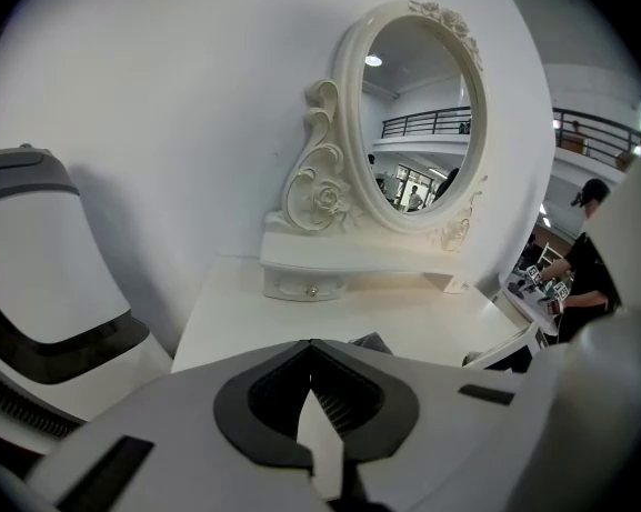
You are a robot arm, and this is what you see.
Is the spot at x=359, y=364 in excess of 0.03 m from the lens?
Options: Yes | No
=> Yes
